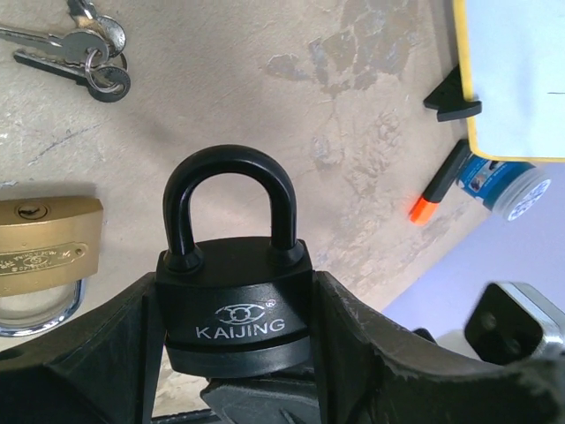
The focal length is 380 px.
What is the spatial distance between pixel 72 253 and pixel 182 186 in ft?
0.407

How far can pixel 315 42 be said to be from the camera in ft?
0.693

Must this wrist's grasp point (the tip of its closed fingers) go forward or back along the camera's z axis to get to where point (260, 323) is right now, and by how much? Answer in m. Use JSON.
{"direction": "back", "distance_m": 0.027}

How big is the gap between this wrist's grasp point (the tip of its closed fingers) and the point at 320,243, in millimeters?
238

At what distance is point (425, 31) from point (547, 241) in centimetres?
54.7

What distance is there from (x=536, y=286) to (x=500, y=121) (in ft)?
1.450

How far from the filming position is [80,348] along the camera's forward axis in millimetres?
73

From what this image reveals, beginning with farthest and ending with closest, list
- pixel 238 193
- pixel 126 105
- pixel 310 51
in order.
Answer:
1. pixel 238 193
2. pixel 310 51
3. pixel 126 105

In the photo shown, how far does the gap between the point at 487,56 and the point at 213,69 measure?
0.181 metres

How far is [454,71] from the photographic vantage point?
0.304m

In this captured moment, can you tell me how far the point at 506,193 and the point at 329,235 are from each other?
0.203 metres

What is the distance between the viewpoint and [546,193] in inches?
26.47

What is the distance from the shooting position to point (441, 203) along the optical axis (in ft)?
1.623

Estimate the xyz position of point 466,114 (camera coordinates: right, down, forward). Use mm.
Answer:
(139, -74, 296)

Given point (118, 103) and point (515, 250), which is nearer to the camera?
point (118, 103)

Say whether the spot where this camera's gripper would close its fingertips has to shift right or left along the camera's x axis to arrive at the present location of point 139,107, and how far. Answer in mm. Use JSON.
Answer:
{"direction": "left", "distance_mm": 52}

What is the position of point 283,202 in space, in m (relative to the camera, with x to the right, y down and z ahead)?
(0.000, -0.003, 0.113)

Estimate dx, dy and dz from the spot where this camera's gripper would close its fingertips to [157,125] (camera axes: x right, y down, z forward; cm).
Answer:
(-4.7, -7.0, 4.2)

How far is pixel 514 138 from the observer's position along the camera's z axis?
0.331 metres

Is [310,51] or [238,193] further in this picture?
[238,193]

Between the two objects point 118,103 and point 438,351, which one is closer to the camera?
point 438,351

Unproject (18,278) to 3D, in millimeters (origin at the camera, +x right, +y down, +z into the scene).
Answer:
(-132, 33, 181)

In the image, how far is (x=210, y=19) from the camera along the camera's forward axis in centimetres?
16.9

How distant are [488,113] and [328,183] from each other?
0.136 m

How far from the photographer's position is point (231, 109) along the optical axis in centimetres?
20.9

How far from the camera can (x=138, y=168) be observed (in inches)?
7.85

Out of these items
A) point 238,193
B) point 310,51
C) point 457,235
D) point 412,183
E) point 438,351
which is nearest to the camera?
point 438,351
